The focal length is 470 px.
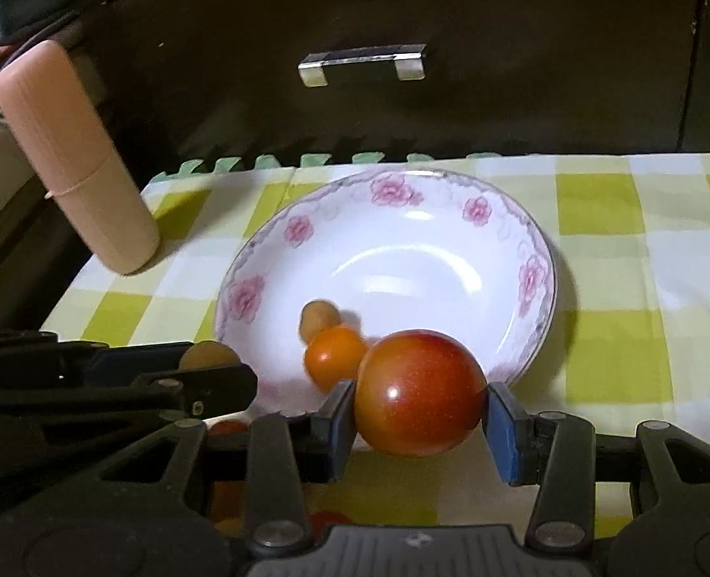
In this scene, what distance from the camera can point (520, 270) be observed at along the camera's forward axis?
0.24 meters

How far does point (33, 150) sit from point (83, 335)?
0.466 ft

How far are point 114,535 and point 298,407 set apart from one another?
181 millimetres

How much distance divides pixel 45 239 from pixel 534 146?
42.8 centimetres

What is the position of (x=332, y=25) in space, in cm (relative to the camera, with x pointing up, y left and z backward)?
(18.2, 2.0, -29.9)

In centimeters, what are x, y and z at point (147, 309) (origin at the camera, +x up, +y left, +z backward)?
(-1.5, 15.2, -32.6)

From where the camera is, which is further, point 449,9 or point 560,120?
point 560,120

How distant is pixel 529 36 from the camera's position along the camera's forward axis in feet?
0.85

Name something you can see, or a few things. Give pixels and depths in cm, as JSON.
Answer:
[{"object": "large red-orange tomato", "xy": [419, 400], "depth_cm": 12.0}]

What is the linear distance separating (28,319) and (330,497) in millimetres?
316

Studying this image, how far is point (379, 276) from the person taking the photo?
0.28 m

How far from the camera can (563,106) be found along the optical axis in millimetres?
289

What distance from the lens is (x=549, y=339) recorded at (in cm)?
23.3

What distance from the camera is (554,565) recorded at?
0.05 meters

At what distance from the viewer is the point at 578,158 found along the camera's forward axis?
0.996ft

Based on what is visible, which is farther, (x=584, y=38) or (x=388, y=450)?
(x=584, y=38)

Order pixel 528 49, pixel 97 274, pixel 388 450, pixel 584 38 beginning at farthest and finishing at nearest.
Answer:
pixel 97 274, pixel 528 49, pixel 584 38, pixel 388 450

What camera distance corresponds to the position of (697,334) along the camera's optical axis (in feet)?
0.67
